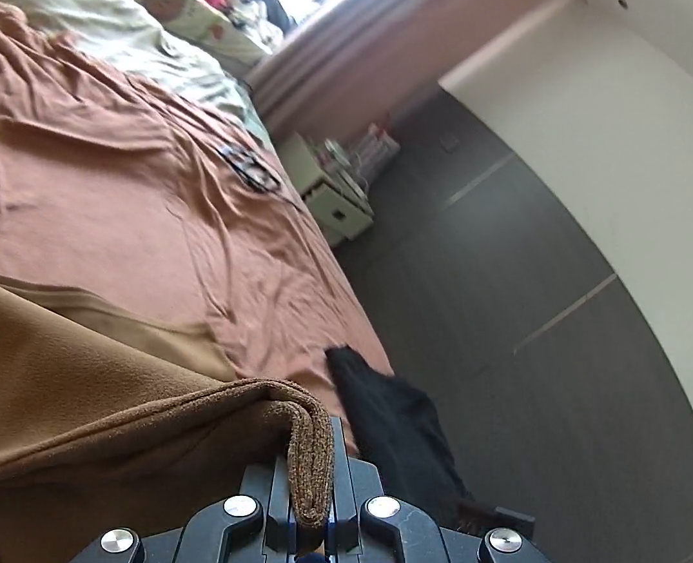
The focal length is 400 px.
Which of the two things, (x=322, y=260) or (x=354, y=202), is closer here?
(x=322, y=260)

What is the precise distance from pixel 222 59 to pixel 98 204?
4.348 feet

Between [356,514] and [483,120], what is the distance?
2.019m

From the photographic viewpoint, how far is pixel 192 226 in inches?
23.77

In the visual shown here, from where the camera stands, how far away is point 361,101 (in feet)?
5.874

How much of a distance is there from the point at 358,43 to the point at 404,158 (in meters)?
0.639

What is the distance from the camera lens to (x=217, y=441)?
0.318 ft

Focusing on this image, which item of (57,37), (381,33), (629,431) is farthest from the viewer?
(381,33)

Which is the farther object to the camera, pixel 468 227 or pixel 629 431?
pixel 468 227

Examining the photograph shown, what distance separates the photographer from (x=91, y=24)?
667 mm

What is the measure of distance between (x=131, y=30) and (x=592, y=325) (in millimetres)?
1825

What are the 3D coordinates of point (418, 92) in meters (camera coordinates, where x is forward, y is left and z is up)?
(1.888, -0.391, 0.990)

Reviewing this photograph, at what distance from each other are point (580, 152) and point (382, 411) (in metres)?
1.537

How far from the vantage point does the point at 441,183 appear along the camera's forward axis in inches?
71.17

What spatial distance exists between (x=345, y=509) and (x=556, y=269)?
1.623 meters

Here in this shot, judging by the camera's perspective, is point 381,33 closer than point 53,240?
No

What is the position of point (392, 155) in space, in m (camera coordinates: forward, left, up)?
(1.927, -0.237, 0.639)

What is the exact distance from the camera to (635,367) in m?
1.189

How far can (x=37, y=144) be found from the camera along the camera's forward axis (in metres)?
0.397

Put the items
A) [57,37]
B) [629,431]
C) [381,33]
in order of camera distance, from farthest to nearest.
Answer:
[381,33], [629,431], [57,37]

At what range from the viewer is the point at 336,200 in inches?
66.80

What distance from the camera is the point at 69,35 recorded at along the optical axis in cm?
54.4

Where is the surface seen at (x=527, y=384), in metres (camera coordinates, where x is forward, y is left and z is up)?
(1.400, -0.717, -0.383)
